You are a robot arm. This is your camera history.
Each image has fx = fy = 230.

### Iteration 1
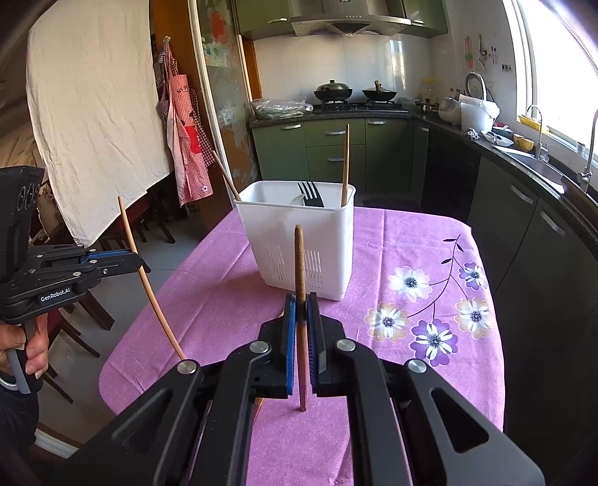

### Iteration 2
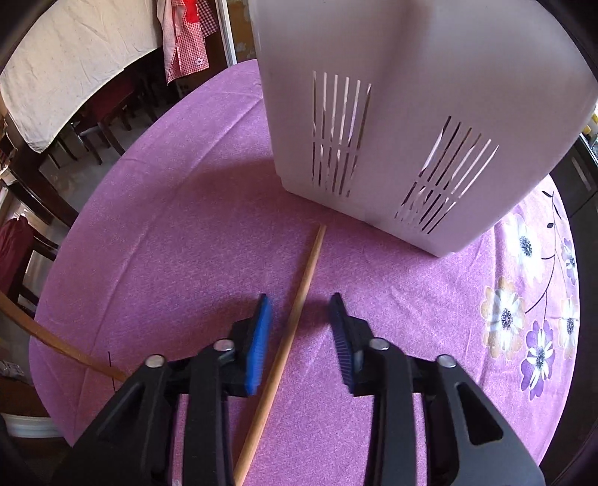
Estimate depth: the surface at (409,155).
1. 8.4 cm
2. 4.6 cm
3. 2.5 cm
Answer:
1
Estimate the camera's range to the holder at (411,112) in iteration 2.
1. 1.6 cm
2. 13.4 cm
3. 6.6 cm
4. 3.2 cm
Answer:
3
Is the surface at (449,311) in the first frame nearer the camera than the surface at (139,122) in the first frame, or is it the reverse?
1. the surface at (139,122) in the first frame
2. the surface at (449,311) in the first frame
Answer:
2
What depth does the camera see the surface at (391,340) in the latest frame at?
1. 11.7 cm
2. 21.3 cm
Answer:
1
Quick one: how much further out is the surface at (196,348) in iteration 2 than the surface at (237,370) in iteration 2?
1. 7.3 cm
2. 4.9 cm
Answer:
2
